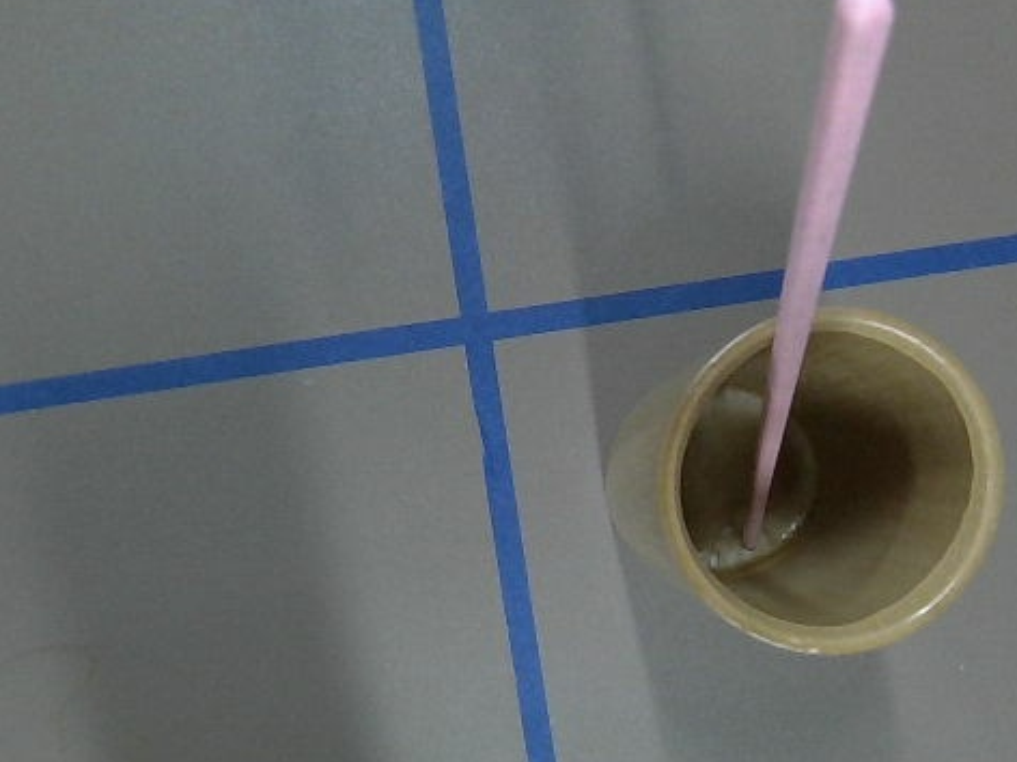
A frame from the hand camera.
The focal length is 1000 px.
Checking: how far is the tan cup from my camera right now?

11.4 inches

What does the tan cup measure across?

3.2 inches

